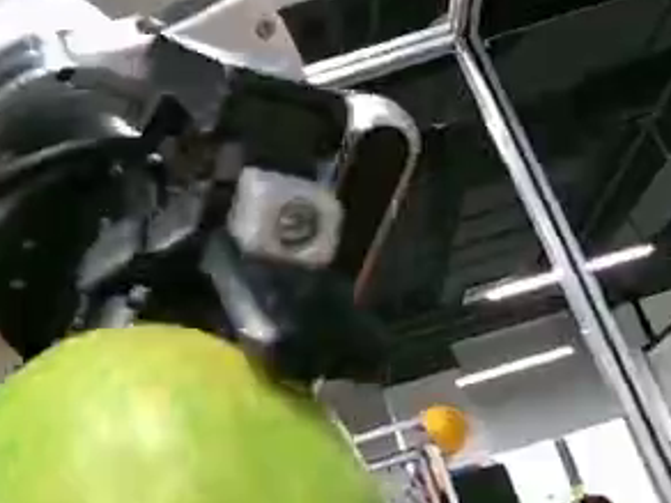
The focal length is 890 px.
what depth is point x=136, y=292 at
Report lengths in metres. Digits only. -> 0.199
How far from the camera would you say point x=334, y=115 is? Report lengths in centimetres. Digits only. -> 20.1
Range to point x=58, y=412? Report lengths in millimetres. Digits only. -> 118
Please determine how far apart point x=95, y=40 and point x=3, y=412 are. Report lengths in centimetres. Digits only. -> 16.4
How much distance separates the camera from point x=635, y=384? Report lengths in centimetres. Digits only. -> 135.8
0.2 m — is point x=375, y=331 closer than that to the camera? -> Yes
